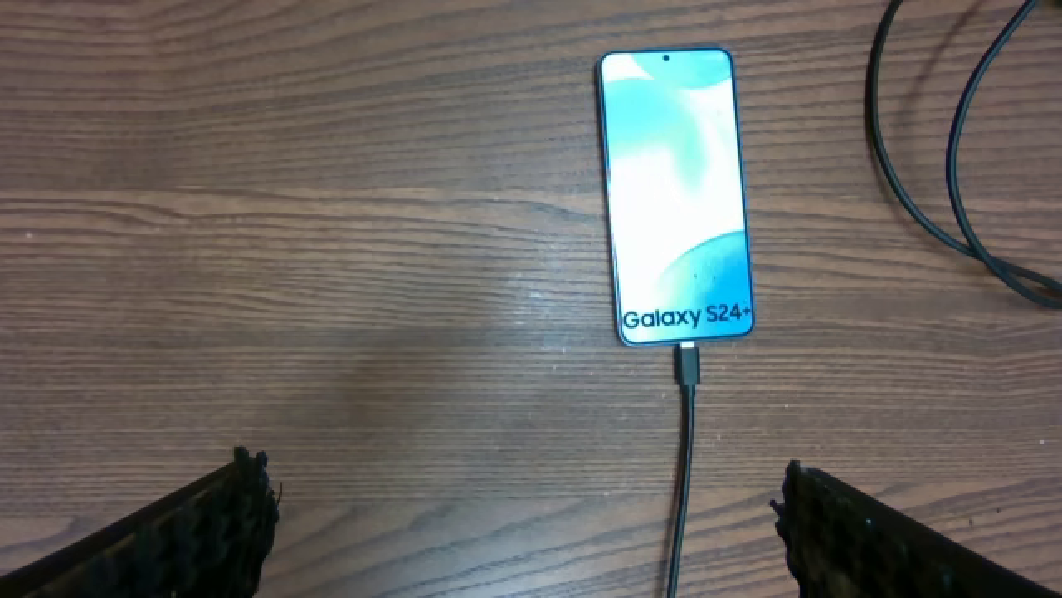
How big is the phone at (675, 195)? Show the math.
Actual size: about 15.6 cm
Opposite edges: (663, 49), (688, 339)
Size in the image = sqrt((688 - 663)^2 + (339 - 49)^2) = 291 px
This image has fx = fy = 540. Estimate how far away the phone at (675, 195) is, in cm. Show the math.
Distance from the camera = focal length * actual size / size in the image = 540 * 15.6 / 291 = 28.9 cm
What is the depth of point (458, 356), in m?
0.285
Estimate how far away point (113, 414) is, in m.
0.270
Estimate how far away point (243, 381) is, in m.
0.275
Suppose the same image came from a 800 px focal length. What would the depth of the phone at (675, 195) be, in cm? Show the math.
Distance from the camera = focal length * actual size / size in the image = 800 * 15.6 / 291 = 42.9 cm
